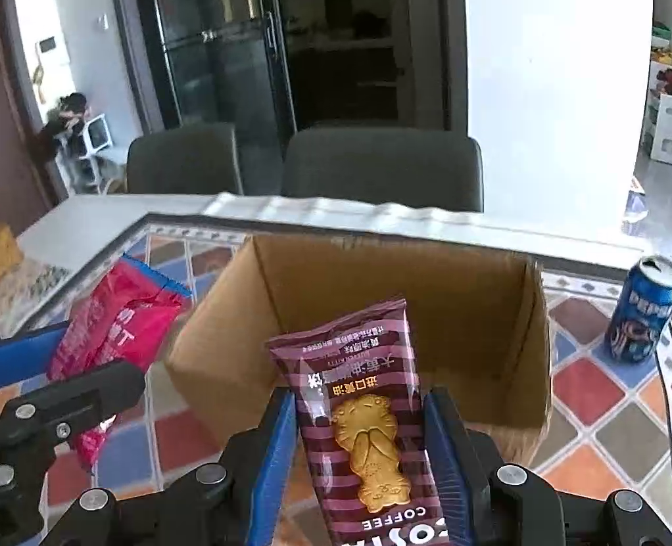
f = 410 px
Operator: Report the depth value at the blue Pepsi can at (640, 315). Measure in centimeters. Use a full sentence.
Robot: Along the camera's viewing axis, the blue Pepsi can at (640, 315) is 30.7 centimeters out.
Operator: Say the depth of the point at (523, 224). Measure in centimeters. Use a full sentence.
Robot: Seen from the camera, the point at (523, 224) lies at a depth of 59.0 centimeters.
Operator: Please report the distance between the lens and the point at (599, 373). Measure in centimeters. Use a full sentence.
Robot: The point at (599, 373) lies at roughly 34.5 centimeters from the camera.
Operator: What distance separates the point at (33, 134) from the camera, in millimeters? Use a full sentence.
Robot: The range from the camera to the point at (33, 134) is 1704 millimeters.
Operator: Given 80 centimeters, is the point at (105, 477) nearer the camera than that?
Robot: yes
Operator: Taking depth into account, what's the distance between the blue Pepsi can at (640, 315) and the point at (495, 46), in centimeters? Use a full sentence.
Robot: The direct distance between the blue Pepsi can at (640, 315) and the point at (495, 46) works out to 106.3 centimeters.
